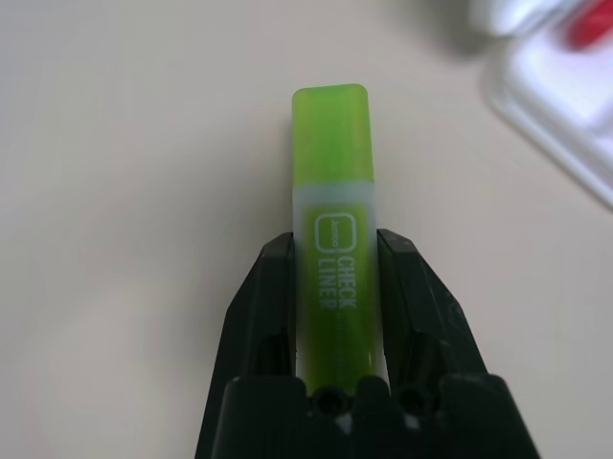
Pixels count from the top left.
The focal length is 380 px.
true distance the bar seen at x=329, y=172 to the point at x=128, y=243	8.3 centimetres.
real distance the point at x=27, y=363 to the point at x=325, y=269	11.4 centimetres.
farther object (the bar seen at x=329, y=172 | the point at x=105, y=374)	The point at x=105, y=374.
the point at x=398, y=185 rearward offset from the point at x=383, y=365	3.7 centimetres.
the point at x=27, y=363 z-depth	13.2 centimetres.
the point at x=423, y=118 depth	14.6 centimetres.
